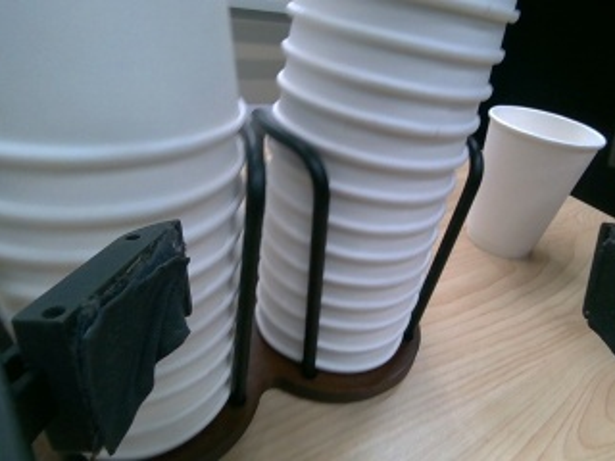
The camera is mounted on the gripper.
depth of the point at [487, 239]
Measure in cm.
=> 34.4
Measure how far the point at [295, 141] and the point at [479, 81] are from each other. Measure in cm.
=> 7.1
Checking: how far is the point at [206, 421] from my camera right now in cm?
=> 18.0
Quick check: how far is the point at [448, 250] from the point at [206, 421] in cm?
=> 13.6
